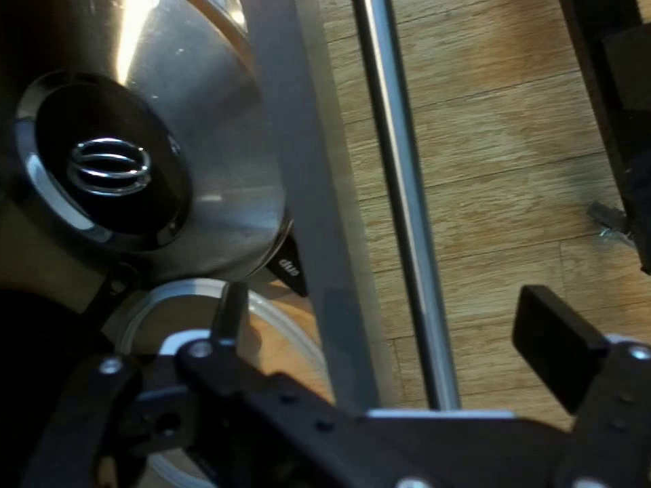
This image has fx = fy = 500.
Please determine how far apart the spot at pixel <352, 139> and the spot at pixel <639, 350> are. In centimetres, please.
77.2 centimetres
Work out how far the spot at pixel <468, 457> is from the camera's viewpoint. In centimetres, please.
8.7 centimetres
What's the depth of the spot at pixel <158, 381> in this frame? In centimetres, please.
10.9 centimetres
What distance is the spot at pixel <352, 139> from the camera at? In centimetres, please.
86.6 centimetres
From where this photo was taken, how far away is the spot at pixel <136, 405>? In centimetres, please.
10.5 centimetres
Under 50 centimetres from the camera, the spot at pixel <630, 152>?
no
